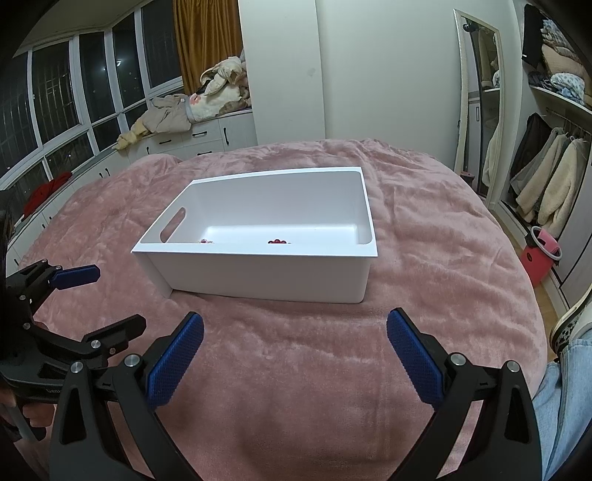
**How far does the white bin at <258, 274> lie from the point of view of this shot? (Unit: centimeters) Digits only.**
23.9

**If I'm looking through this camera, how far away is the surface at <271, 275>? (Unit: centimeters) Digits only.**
23.7

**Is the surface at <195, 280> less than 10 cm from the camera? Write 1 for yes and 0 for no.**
0

